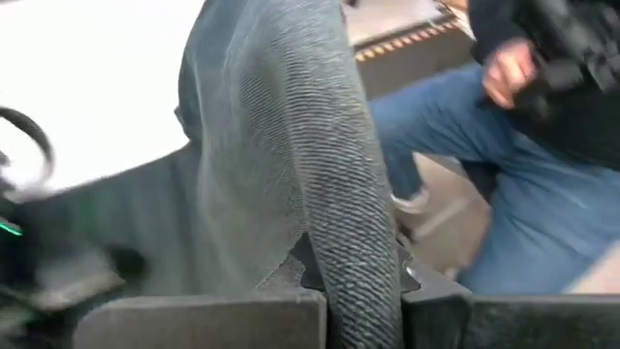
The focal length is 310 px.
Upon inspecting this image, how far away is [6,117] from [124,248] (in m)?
0.220

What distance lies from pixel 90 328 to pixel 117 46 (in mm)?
495

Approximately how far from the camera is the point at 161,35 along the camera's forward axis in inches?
17.31

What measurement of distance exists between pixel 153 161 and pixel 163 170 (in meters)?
0.016

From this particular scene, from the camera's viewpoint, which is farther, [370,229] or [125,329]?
[370,229]

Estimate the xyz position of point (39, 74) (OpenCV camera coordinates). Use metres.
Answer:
(-0.335, -0.126, 0.380)

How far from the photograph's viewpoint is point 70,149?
1.074ft

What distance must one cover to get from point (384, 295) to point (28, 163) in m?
0.393

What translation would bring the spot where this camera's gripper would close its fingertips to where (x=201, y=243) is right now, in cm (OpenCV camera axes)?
(-11.2, 4.2, 17.7)

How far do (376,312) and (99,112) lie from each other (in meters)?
0.408

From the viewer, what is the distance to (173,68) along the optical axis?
0.405 metres

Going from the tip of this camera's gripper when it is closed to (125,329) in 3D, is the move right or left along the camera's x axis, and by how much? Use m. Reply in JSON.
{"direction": "left", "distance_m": 0.032}

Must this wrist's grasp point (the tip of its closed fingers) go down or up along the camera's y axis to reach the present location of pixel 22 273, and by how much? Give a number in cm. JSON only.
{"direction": "down", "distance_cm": 4.7}

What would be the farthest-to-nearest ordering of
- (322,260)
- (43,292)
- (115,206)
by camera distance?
(115,206)
(43,292)
(322,260)

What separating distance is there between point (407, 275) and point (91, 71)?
47.1 centimetres

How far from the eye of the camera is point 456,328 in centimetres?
3.7

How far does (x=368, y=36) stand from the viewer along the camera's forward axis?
5.036 ft

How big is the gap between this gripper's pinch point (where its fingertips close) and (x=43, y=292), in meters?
0.226

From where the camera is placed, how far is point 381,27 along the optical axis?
158.4cm

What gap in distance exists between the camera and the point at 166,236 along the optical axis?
11.45 inches

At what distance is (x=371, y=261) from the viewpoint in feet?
0.214

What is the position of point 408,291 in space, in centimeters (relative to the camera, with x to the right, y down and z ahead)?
(1.8, 2.2, 5.9)

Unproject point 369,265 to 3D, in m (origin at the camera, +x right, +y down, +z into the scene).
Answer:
(0.012, 0.018, 0.066)

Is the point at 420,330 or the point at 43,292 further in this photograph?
the point at 43,292

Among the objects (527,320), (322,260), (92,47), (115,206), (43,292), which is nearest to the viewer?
(527,320)

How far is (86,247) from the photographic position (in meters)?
0.267

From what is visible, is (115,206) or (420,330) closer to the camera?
(420,330)
